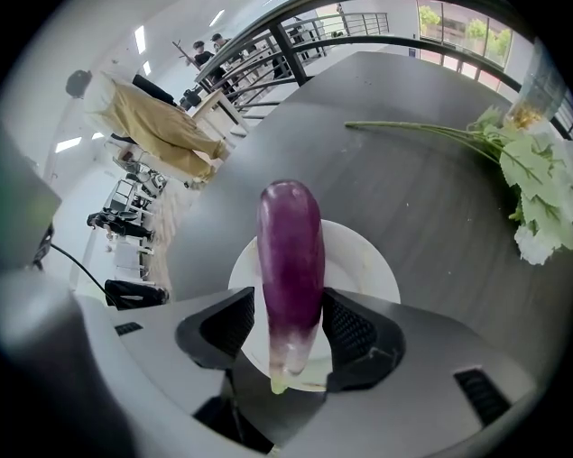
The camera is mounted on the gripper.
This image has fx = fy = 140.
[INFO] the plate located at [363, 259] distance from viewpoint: 92 mm
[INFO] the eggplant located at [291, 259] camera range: 70 mm
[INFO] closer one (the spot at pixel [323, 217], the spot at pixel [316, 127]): the spot at pixel [323, 217]
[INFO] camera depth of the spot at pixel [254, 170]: 184 mm
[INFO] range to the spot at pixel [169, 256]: 244 mm
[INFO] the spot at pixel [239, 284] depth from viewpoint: 132 mm
